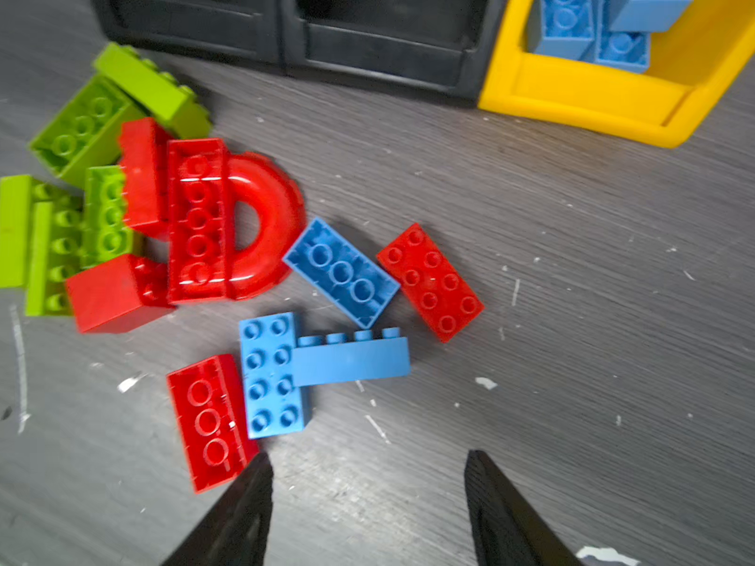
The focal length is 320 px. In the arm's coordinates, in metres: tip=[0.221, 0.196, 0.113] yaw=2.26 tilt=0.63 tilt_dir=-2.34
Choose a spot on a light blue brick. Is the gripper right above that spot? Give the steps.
Light blue brick: pixel (272, 375)
Going straight down, the gripper lands at: (384, 398)
Offset right in the picture ~ -0.063 m
Offset up in the picture ~ 0.016 m
Picture right, in the arm's axes = (cos(yaw), sin(yaw)) = (cos(2.26), sin(2.26)) = (-0.636, 0.772)
Picture up, in the arm's axes = (-sin(yaw), cos(yaw)) = (-0.772, -0.636)
Move = offset right * picture right + offset up * picture up = -0.063 * (-0.636, 0.772) + 0.016 * (-0.772, -0.636) = (0.028, -0.059) m
Goal = tip + move = (0.221, 0.196) + (0.028, -0.059) = (0.249, 0.137) m
Distance to move = sqrt(0.028**2 + (-0.059)**2) = 0.065 m
Lined up (within 0.02 m)? 0.065 >= 0.02, so no
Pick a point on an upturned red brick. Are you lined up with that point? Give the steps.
Upturned red brick: pixel (211, 421)
Going straight down, the gripper lands at: (384, 398)
Offset right in the picture ~ -0.099 m
Offset up in the picture ~ -0.009 m
Picture right, in the arm's axes = (cos(yaw), sin(yaw)) = (cos(2.26), sin(2.26)) = (-0.636, 0.772)
Picture up, in the arm's axes = (-sin(yaw), cos(yaw)) = (-0.772, -0.636)
Move = offset right * picture right + offset up * picture up = -0.099 * (-0.636, 0.772) + (-0.009) * (-0.772, -0.636) = (0.070, -0.071) m
Goal = tip + move = (0.221, 0.196) + (0.070, -0.071) = (0.291, 0.125) m
Distance to move = sqrt(0.070**2 + (-0.071)**2) = 0.100 m
Lined up (within 0.02 m)? 0.100 >= 0.02, so no
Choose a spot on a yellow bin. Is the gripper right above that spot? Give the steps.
Yellow bin: pixel (591, 103)
Going straight down, the gripper lands at: (384, 398)
Offset right in the picture ~ 0.121 m
Offset up in the picture ~ 0.157 m
Picture right, in the arm's axes = (cos(yaw), sin(yaw)) = (cos(2.26), sin(2.26)) = (-0.636, 0.772)
Picture up, in the arm's axes = (-sin(yaw), cos(yaw)) = (-0.772, -0.636)
Move = offset right * picture right + offset up * picture up = 0.121 * (-0.636, 0.772) + 0.157 * (-0.772, -0.636) = (-0.198, -0.006) m
Goal = tip + move = (0.221, 0.196) + (-0.198, -0.006) = (0.023, 0.190) m
Distance to move = sqrt((-0.198)**2 + (-0.006)**2) = 0.198 m
Lined up (within 0.02 m)? 0.198 >= 0.02, so no
